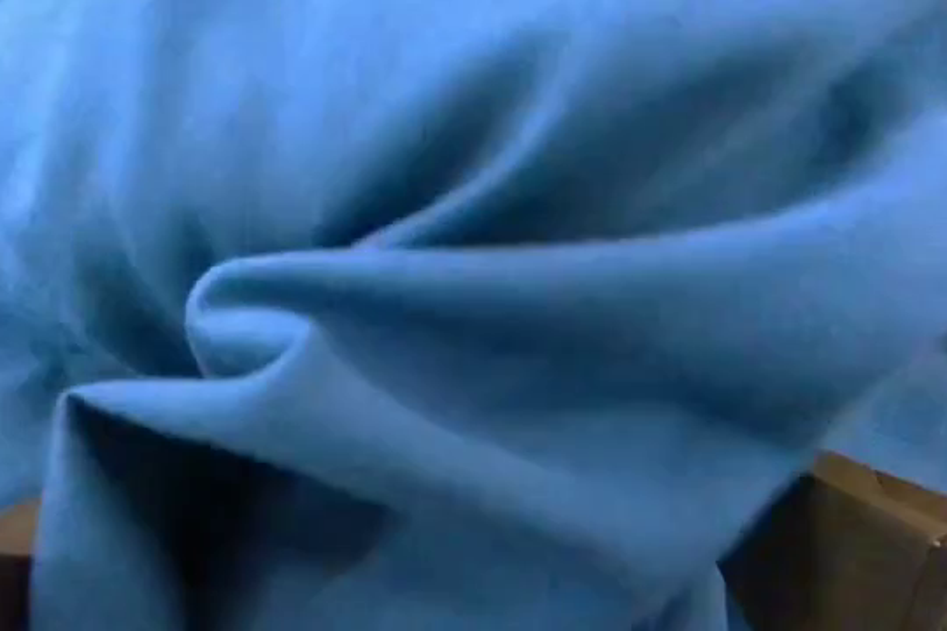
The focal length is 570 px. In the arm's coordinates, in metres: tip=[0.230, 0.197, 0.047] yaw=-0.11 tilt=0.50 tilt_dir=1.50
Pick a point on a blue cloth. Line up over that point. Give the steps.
Blue cloth: pixel (404, 295)
Going straight down, the gripper lands at: (464, 419)
Gap right in the image ≈ -0.009 m
Gap up in the image ≈ 0.014 m
Image right, in the arm's axes = (cos(yaw), sin(yaw)) = (cos(-0.11), sin(-0.11)) = (0.994, -0.110)
Image up, in the arm's axes = (-sin(yaw), cos(yaw)) = (0.110, 0.994)
Move = gap right × image right + gap up × image up = -0.009 × (0.994, -0.110) + 0.014 × (0.110, 0.994) = (-0.007, 0.015) m
Goal = tip + move = (0.230, 0.197) + (-0.007, 0.015) = (0.223, 0.212) m
Length of the move = √((-0.007)² + 0.015²) = 0.017 m
Already lined up (within 0.02 m)? 0.017 < 0.02, so yes
